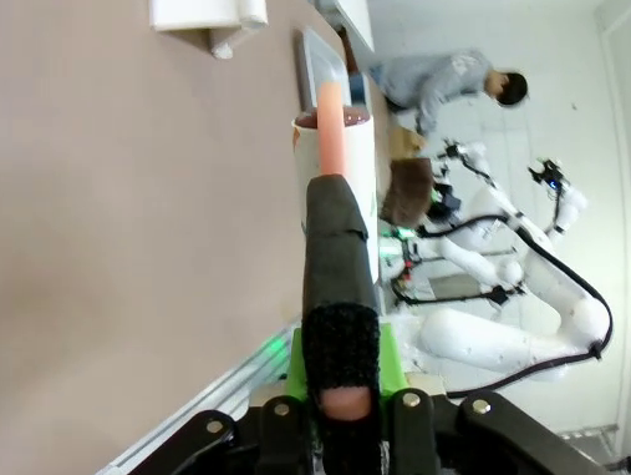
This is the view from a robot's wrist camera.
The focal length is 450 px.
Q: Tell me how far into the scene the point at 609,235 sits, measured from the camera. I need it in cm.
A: The point at 609,235 sits about 365.0 centimeters away.
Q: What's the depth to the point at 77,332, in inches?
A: 11.2 inches from the camera.
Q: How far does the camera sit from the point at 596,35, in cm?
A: It's about 352.5 centimeters away.
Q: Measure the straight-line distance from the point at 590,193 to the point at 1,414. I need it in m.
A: Estimated: 4.487 meters.
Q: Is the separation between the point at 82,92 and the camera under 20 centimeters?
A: No.
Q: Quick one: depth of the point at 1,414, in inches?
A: Around 8.3 inches.
